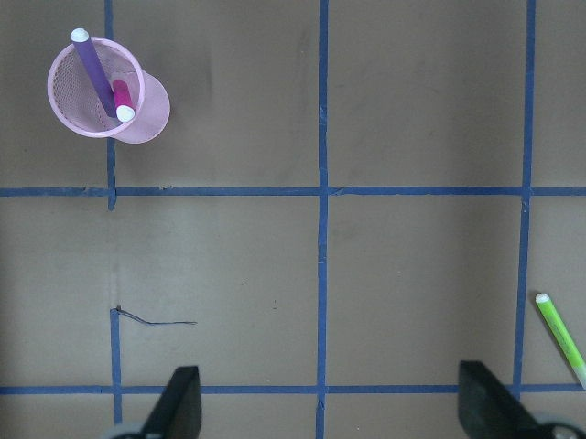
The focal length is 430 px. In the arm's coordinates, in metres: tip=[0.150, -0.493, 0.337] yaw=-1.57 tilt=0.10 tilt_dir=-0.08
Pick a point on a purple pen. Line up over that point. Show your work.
Purple pen: at (94, 74)
Spot straight below the gripper: (304, 265)
Offset right in the image ≈ -0.188 m
Offset up in the image ≈ 0.189 m
Image right, in the arm's axes = (cos(yaw), sin(yaw)) = (cos(-1.57), sin(-1.57)) = (0.001, -1.000)
Image up, in the arm's axes = (-sin(yaw), cos(yaw)) = (1.000, 0.001)
Move = offset right * image right + offset up * image up = -0.188 * (0.001, -1.000) + 0.189 * (1.000, 0.001) = (0.189, 0.188) m
Goal = tip + move = (0.150, -0.493) + (0.189, 0.188) = (0.339, -0.305) m
Distance to move = sqrt(0.189^2 + 0.188^2) = 0.267 m
Lined up before moving (within 0.02 m)? 0.267 >= 0.02, so no
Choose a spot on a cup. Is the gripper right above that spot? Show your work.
Cup: at (147, 120)
Spot straight below the gripper: (304, 265)
Offset right in the image ≈ -0.157 m
Offset up in the image ≈ 0.158 m
Image right, in the arm's axes = (cos(yaw), sin(yaw)) = (cos(-1.57), sin(-1.57)) = (0.001, -1.000)
Image up, in the arm's axes = (-sin(yaw), cos(yaw)) = (1.000, 0.001)
Move = offset right * image right + offset up * image up = -0.157 * (0.001, -1.000) + 0.158 * (1.000, 0.001) = (0.158, 0.157) m
Goal = tip + move = (0.150, -0.493) + (0.158, 0.157) = (0.308, -0.336) m
Distance to move = sqrt(0.158^2 + 0.157^2) = 0.223 m
Lined up (within 0.02 m)? 0.223 >= 0.02, so no
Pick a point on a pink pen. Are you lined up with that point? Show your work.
Pink pen: at (122, 100)
Spot straight below the gripper: (304, 265)
Offset right in the image ≈ -0.175 m
Offset up in the image ≈ 0.174 m
Image right, in the arm's axes = (cos(yaw), sin(yaw)) = (cos(-1.57), sin(-1.57)) = (0.001, -1.000)
Image up, in the arm's axes = (-sin(yaw), cos(yaw)) = (1.000, 0.001)
Move = offset right * image right + offset up * image up = -0.175 * (0.001, -1.000) + 0.174 * (1.000, 0.001) = (0.174, 0.175) m
Goal = tip + move = (0.150, -0.493) + (0.174, 0.175) = (0.324, -0.318) m
Distance to move = sqrt(0.174^2 + 0.175^2) = 0.247 m
Lined up (within 0.02 m)? 0.247 >= 0.02, so no
